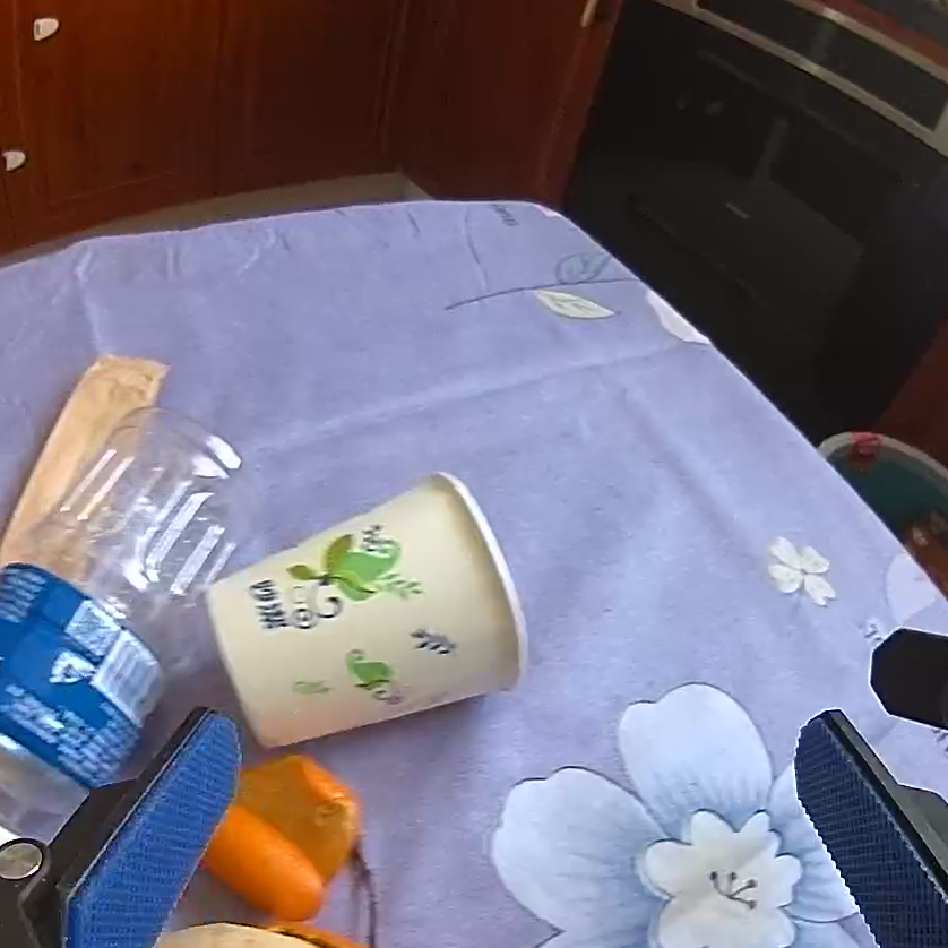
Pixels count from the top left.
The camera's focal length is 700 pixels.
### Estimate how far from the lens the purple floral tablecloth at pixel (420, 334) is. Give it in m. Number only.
0.353

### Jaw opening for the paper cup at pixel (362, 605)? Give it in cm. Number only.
8.2

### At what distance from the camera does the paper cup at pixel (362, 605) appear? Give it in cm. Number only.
18.2

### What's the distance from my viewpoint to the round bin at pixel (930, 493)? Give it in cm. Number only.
49.9

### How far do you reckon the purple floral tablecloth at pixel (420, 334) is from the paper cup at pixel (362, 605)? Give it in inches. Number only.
8.3

